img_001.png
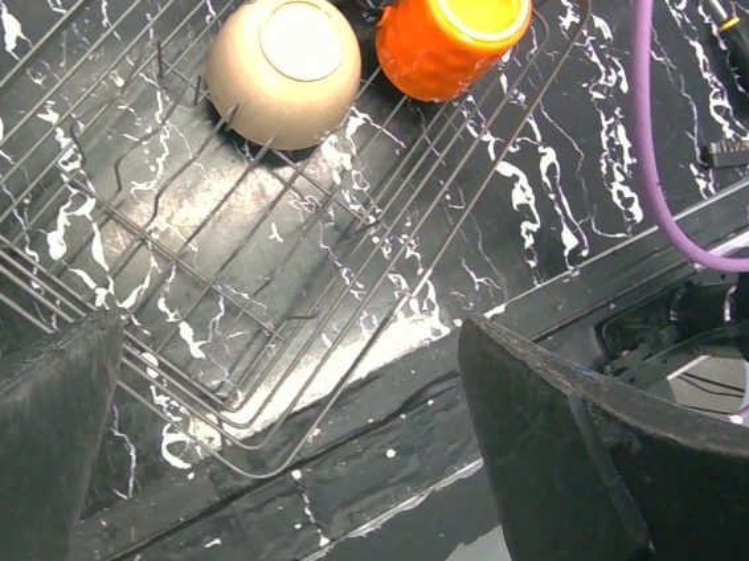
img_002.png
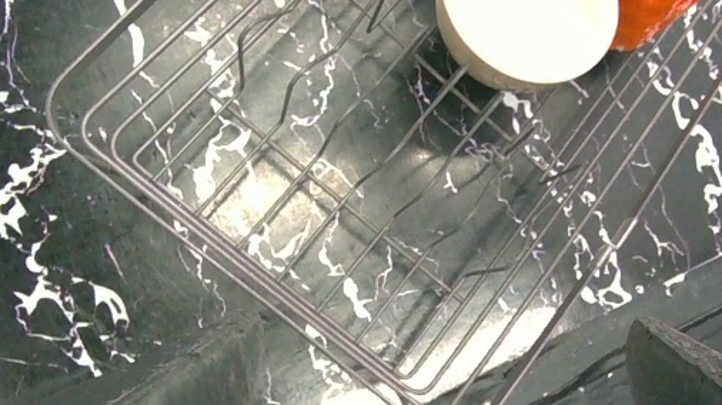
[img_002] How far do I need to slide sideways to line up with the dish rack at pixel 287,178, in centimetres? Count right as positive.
-10.3
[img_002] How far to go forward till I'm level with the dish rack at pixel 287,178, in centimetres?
20.9
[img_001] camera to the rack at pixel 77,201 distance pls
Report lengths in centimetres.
41.4
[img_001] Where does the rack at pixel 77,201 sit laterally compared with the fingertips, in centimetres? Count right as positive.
-15.7
